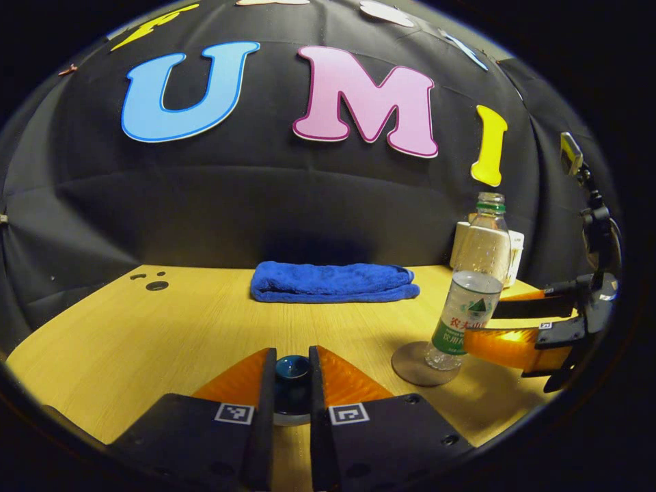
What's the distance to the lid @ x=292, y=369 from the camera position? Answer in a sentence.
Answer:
The camera sees the lid @ x=292, y=369 at a depth of 11.2 centimetres.
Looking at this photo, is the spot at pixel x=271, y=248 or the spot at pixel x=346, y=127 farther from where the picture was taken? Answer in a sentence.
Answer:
Of the spot at pixel x=271, y=248 and the spot at pixel x=346, y=127, the one farther from the camera is the spot at pixel x=271, y=248.
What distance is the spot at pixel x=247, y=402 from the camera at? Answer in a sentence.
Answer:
The photo places the spot at pixel x=247, y=402 at a depth of 6.9 centimetres.
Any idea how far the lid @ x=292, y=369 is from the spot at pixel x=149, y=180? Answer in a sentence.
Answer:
The distance from the lid @ x=292, y=369 to the spot at pixel x=149, y=180 is 49.4 centimetres.
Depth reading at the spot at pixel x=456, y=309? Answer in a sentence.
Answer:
The range from the camera to the spot at pixel x=456, y=309 is 18.7 centimetres.
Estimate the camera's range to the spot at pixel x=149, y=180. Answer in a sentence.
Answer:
The distance between the lens and the spot at pixel x=149, y=180 is 33.7 centimetres.
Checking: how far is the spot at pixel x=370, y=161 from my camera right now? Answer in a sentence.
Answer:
In camera coordinates, the spot at pixel x=370, y=161 has a depth of 43.0 centimetres.
